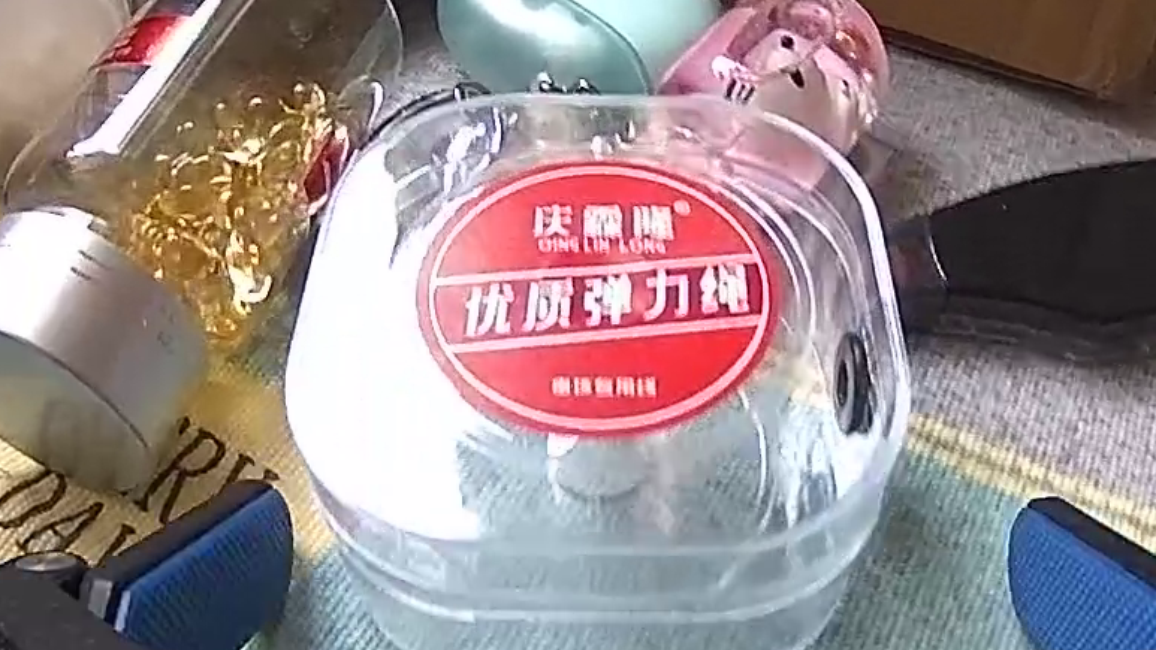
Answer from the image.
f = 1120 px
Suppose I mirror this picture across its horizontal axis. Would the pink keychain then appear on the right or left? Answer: right
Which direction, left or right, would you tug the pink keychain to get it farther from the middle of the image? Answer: right
